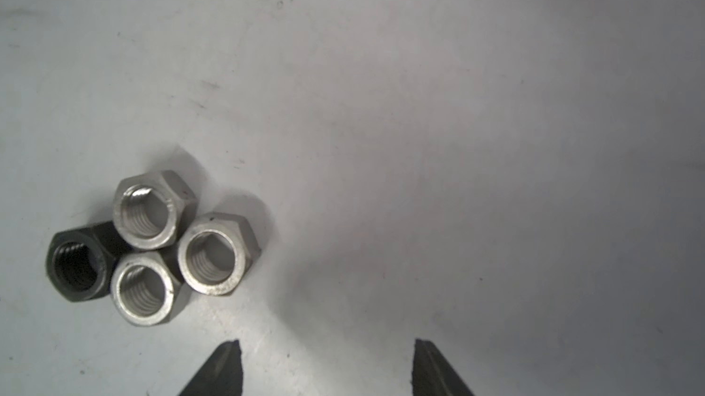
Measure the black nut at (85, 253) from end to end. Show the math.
Actual span ~ 2.2 cm
Opposite edges: (79, 228), (97, 297)
Apparent span = sqrt((97 - 79)**2 + (297 - 228)**2) = 71 px
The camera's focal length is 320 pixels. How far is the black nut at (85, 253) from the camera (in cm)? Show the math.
Depth = focal length * actual span / apparent span = 320 * 2.2 / 71 = 9.9 cm
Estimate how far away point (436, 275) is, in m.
0.107
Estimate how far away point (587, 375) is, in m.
0.105
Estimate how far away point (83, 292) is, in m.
0.105
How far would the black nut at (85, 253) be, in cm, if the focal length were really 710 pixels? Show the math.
Depth = focal length * actual span / apparent span = 710 * 2.2 / 71 = 22.0 cm
